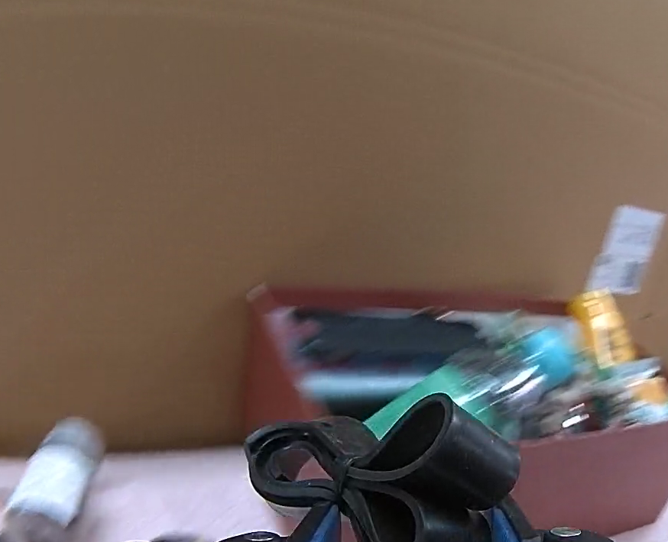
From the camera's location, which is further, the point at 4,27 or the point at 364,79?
the point at 364,79

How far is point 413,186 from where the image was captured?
38.8 centimetres

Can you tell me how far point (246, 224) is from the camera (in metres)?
0.36

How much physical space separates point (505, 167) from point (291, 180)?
6.33 inches

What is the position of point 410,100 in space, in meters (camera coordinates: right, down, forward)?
(0.047, -0.113, 0.363)

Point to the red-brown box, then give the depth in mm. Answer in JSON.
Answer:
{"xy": [608, 475], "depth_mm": 290}

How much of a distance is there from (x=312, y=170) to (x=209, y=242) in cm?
7.8

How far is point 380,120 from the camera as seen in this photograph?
36.1 centimetres

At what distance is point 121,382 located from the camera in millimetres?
364

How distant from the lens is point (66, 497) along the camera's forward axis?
0.831ft

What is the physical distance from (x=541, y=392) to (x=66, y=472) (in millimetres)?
256

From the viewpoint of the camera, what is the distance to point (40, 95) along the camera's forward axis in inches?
11.17

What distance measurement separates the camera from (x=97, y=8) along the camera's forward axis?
0.906ft

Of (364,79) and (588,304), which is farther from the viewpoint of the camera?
(588,304)

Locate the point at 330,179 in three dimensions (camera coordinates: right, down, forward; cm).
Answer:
(-0.3, -5.9, 36.6)

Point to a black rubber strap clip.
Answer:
(409,467)

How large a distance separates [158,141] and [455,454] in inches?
10.55

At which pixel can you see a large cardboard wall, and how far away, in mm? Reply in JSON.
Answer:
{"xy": [235, 162], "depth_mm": 341}

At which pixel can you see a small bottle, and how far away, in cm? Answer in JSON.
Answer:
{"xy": [55, 475], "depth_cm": 26.6}

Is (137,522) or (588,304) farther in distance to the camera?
(588,304)

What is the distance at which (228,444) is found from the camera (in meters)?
0.41
